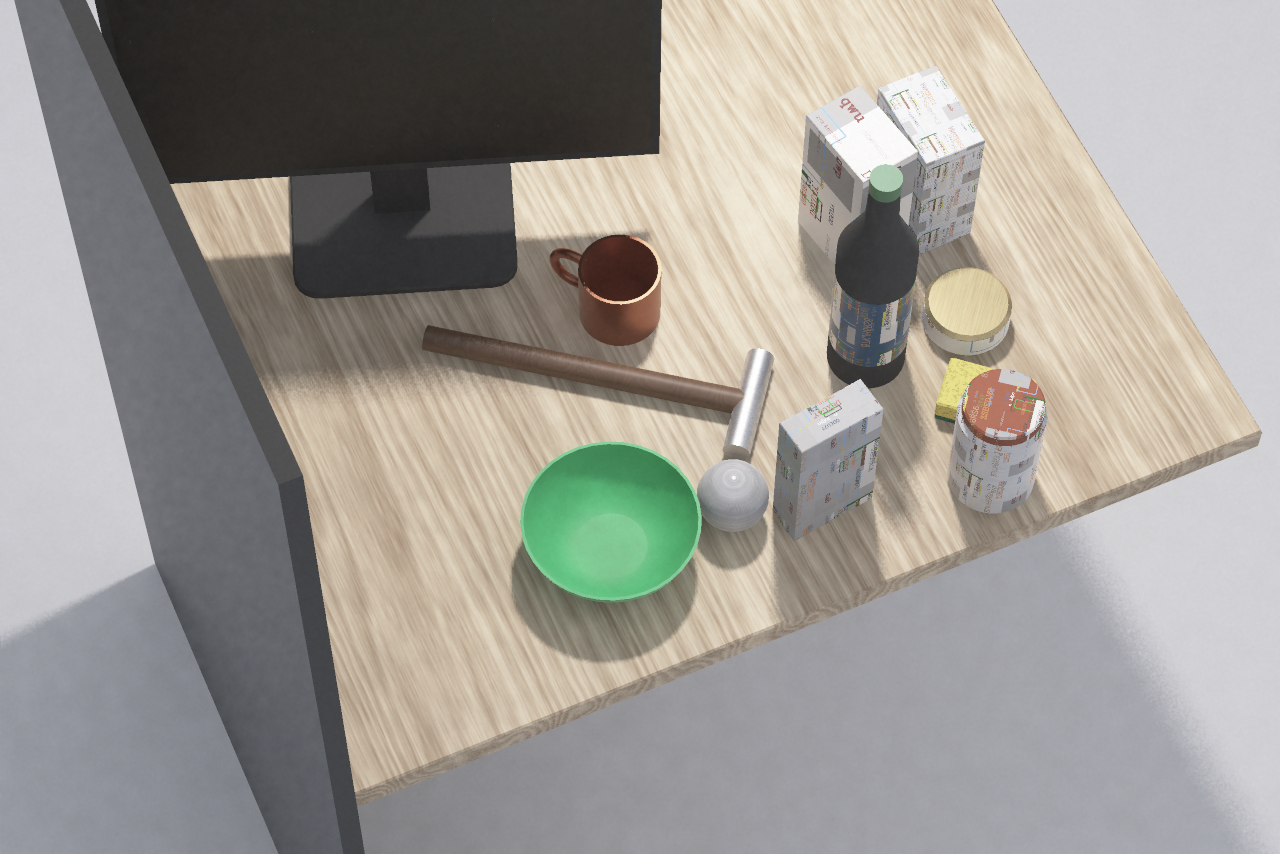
[INFO] d(the box at (826, 459), the bottle at (873, 287)): 0.5 ft
[INFO] sensor-to-box at (826, 459) distance: 10.2 ft
[INFO] the spot at pixel (53, 181) depth from viewpoint: 14.4 ft
[INFO] true distance the ball at (733, 495) to the bowl at (610, 521): 0.4 ft
[INFO] depth at the bowl at (610, 521): 10.5 ft
